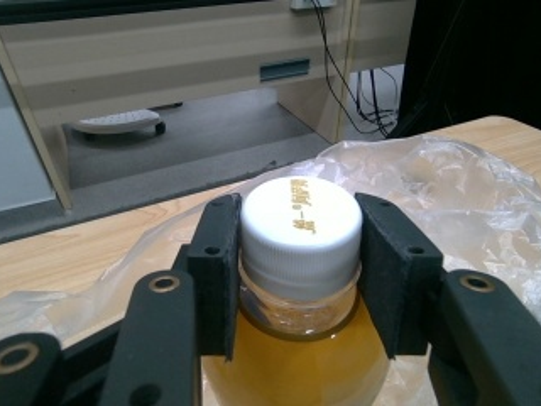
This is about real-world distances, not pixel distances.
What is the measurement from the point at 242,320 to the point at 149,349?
0.04 metres

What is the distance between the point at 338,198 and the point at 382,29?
1.66 meters

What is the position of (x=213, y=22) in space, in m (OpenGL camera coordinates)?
(-0.187, 0.592, -1.197)

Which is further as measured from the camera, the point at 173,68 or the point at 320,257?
the point at 173,68

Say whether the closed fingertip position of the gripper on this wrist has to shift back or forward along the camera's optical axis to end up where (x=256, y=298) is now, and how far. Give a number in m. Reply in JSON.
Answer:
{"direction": "back", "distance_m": 0.030}

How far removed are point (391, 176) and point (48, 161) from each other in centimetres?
129.3

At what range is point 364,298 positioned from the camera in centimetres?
8.9

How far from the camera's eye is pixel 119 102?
121.0cm

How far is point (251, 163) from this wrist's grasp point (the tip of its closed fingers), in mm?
1504

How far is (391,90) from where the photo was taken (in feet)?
5.76

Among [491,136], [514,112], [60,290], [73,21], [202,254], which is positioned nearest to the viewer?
[202,254]

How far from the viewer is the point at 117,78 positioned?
3.817 feet

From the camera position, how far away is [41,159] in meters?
1.20

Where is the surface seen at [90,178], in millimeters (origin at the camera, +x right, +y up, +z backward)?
(-750, 102, -1500)

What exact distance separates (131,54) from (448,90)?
1103 millimetres

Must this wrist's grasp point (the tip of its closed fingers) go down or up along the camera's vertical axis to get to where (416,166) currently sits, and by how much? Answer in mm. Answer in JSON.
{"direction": "up", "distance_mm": 29}

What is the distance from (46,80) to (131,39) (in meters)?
0.28

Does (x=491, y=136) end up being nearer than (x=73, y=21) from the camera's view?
Yes

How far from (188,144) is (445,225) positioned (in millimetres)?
1637

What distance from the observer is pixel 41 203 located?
1304mm

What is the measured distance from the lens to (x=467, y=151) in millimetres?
208

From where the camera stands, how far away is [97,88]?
3.786 feet

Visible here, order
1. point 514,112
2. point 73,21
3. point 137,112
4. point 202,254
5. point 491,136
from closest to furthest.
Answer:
1. point 202,254
2. point 491,136
3. point 73,21
4. point 514,112
5. point 137,112

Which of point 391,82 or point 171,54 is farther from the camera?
point 391,82

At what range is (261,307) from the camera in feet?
0.27

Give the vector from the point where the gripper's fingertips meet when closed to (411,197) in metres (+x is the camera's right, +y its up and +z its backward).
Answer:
(0.073, 0.011, -0.096)

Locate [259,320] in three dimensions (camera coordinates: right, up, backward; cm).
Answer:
(-0.3, -2.7, -8.3)
